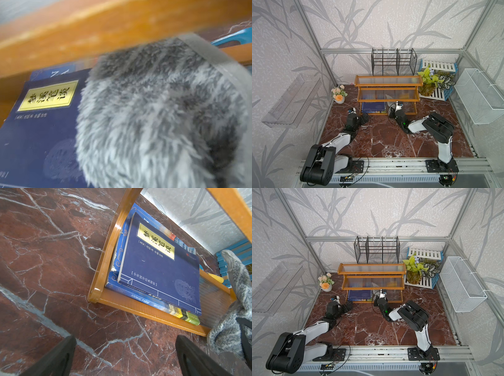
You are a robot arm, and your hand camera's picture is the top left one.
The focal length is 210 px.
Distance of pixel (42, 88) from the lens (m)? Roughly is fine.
0.28 meters

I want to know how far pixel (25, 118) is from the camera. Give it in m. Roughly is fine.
0.27 meters

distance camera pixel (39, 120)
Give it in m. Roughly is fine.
0.25 meters

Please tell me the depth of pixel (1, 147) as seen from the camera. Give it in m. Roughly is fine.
0.26 meters

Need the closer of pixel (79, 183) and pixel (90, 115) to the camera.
pixel (90, 115)

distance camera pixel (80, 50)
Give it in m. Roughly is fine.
0.05 meters

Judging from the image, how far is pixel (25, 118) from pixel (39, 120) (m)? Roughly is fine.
0.03 meters

